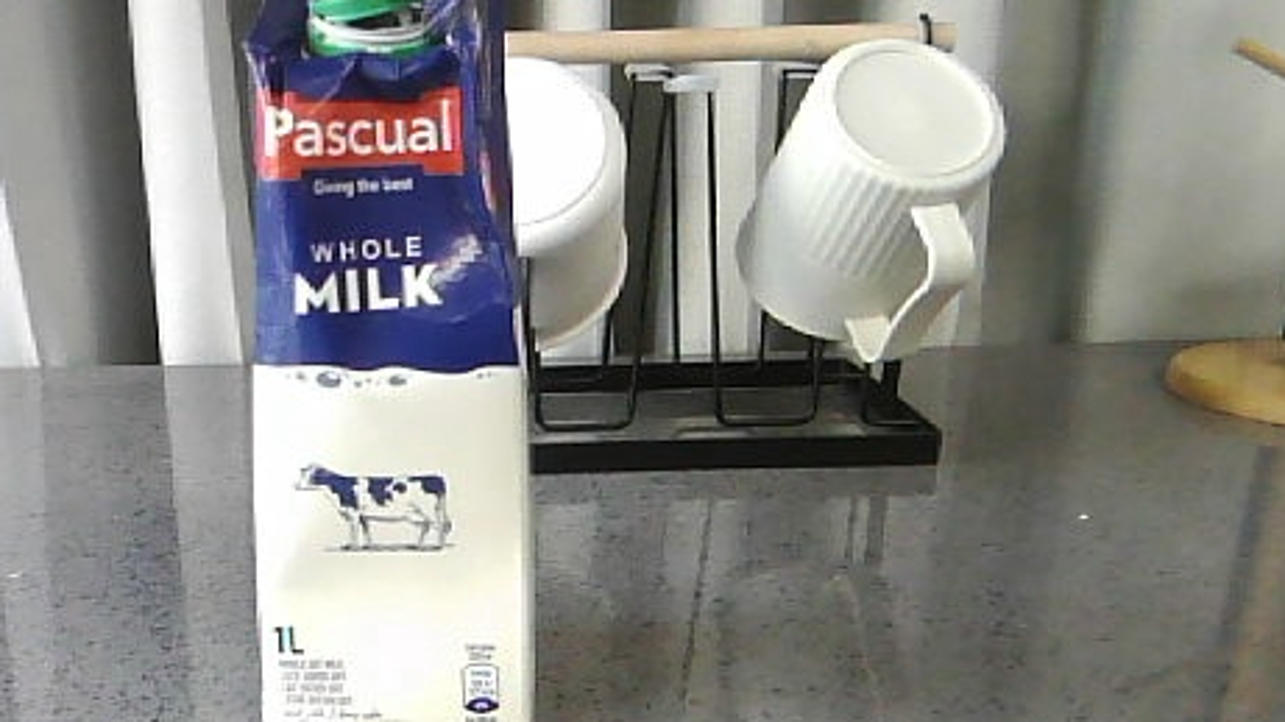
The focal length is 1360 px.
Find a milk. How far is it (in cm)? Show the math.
Pixel: (399, 358)
Edges: (256, 351), (520, 348)
Size in pixels = sqrt((520 - 256)^2 + (351 - 348)^2) = 264 px
Actual size ≈ 6.4 cm
Depth = focal length * actual size / size in pixels = 1360 * 6.4 / 264 = 33.0 cm
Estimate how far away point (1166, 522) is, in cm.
51.9
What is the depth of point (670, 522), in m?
0.527
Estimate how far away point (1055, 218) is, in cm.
76.4
